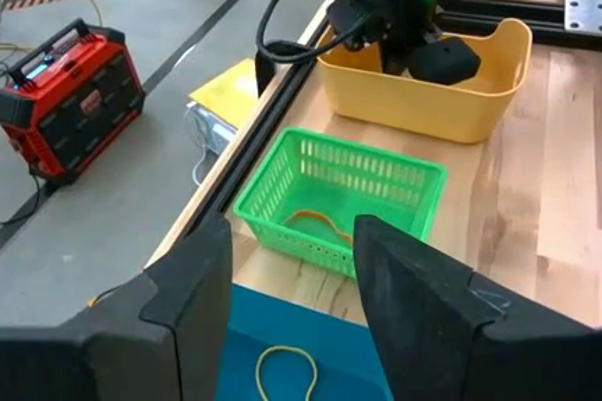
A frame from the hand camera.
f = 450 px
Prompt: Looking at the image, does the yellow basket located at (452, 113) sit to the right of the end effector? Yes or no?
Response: Yes.

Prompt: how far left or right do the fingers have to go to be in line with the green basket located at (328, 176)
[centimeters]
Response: 6.2 cm right.

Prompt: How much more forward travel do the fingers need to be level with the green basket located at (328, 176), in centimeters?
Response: Around 31.5 cm.

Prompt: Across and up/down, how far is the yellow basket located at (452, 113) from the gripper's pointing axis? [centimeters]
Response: 18.2 cm right; 5.6 cm down.

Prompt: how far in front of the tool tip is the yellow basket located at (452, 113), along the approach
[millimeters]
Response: Around 329 mm.

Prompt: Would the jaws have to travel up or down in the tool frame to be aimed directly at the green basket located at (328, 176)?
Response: Down.

